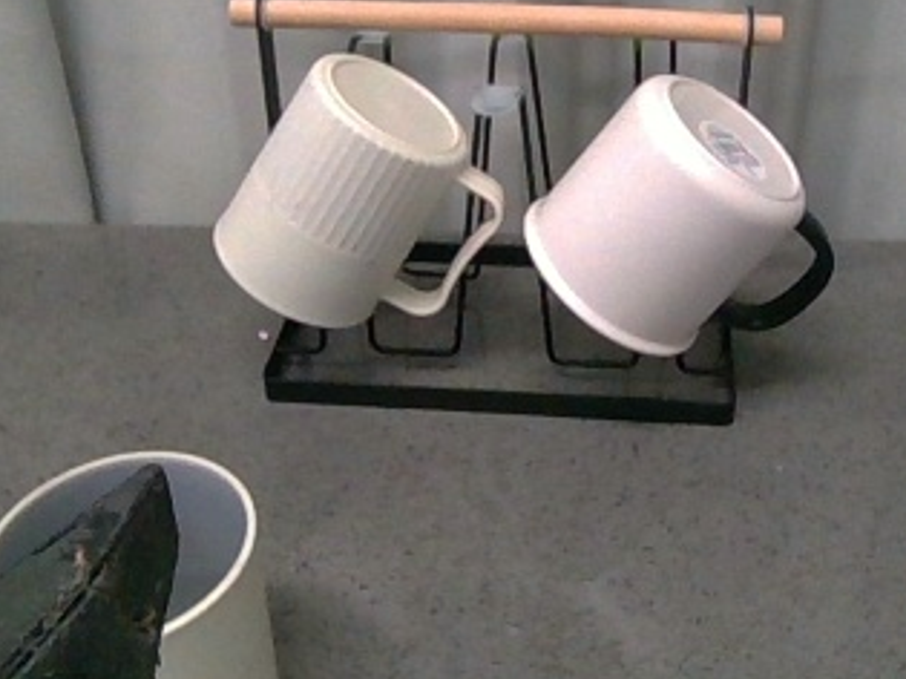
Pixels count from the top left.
<question>If the smooth white mug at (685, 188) were pushed sideways until it fit snugly against the cup, which way would it travel in the photo, right or left?</question>
<answer>left</answer>
<question>Starting your eye at the wooden bar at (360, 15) in the image and moving it to the smooth white mug, does your gaze move left or right?</question>
<answer>right</answer>
